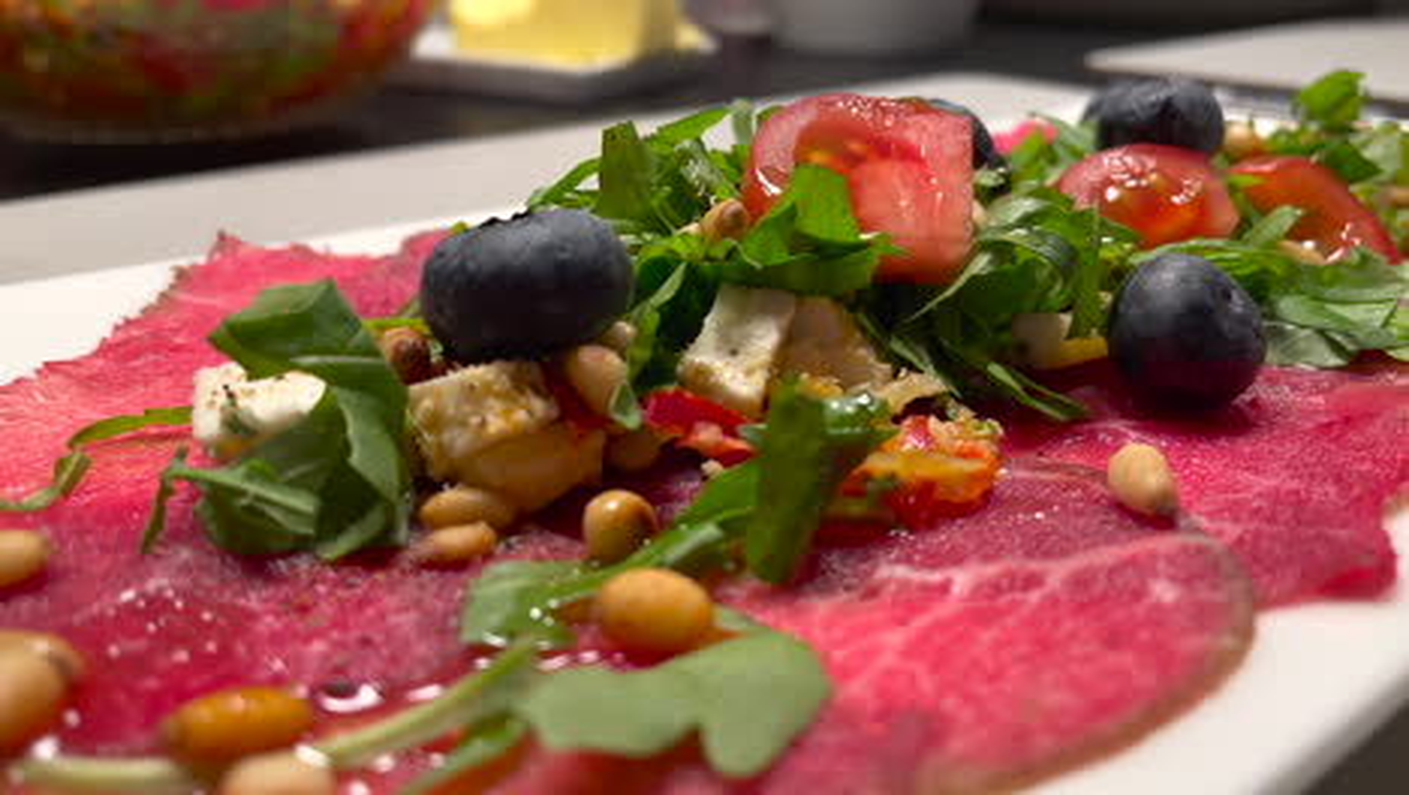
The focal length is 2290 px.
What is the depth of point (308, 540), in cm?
17.1
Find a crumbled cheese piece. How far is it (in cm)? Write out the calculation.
Position in the image: (477, 414)
Edge pixels: (416, 438), (543, 383)
Span in pixels = √((543 − 416)² + (438 − 383)²) = 138 px
Physical span ≈ 1.0 cm
Distance = focal length × physical span ÷ span in pixels = 2290 × 1.0 ÷ 138 = 16.6 cm
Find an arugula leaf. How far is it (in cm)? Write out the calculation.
Position in the image: (687, 703)
Edge pixels: (525, 718), (829, 691)
Span in pixels = √((829 − 525)² + (718 − 691)²) = 305 px
Physical span ≈ 2.0 cm
Distance = focal length × physical span ÷ span in pixels = 2290 × 2.0 ÷ 305 = 15.0 cm
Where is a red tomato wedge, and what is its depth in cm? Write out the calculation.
Position in the image: (880, 173)
Edge pixels: (769, 118), (967, 218)
Span in pixels = √((967 − 769)² + (218 − 118)²) = 222 px
Physical span ≈ 1.9 cm
Distance = focal length × physical span ÷ span in pixels = 2290 × 1.9 ÷ 222 = 19.6 cm
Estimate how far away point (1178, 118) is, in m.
0.24
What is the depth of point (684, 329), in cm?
19.4
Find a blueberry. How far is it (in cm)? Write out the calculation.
Position in the image: (525, 284)
Edge pixels: (423, 308), (630, 260)
Span in pixels = √((630 − 423)² + (308 − 260)²) = 212 px
Physical span ≈ 1.7 cm
Distance = focal length × physical span ÷ span in pixels = 2290 × 1.7 ÷ 212 = 18.4 cm
